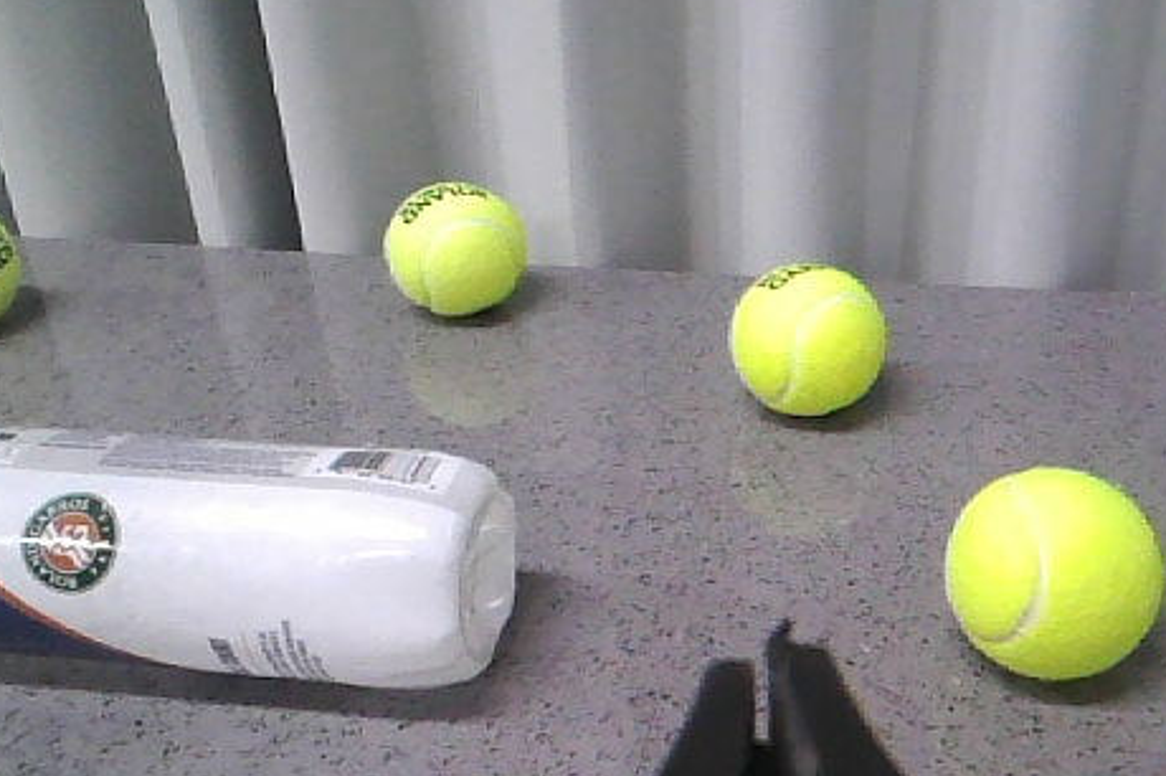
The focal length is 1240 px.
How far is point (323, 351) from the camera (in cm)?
61.4
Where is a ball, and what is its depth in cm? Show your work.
Location: (1055, 571)
Edge pixels: (946, 573), (1164, 573)
Apparent size = 1164 − 946 = 218 px
Physical size ≈ 6.5 cm
Depth = focal length × physical size ÷ apparent size = 1240 × 6.5 ÷ 218 = 37.0 cm
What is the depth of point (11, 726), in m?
0.382
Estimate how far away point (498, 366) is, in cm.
59.7
